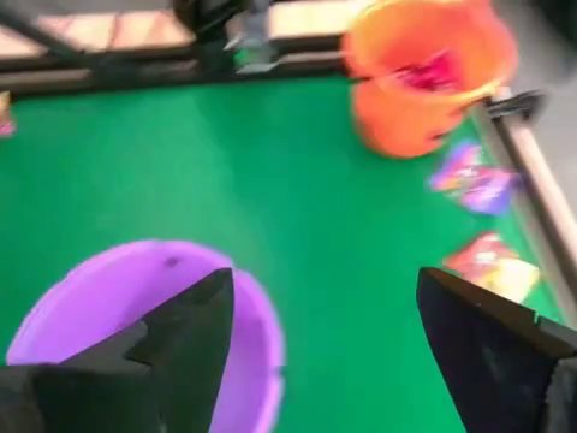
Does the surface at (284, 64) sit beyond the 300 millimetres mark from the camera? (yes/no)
yes

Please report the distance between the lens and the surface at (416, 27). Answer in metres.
0.466 metres

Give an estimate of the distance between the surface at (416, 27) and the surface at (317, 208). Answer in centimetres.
25.0 centimetres

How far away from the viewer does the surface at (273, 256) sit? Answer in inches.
17.2 inches

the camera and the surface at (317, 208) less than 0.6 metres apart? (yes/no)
yes

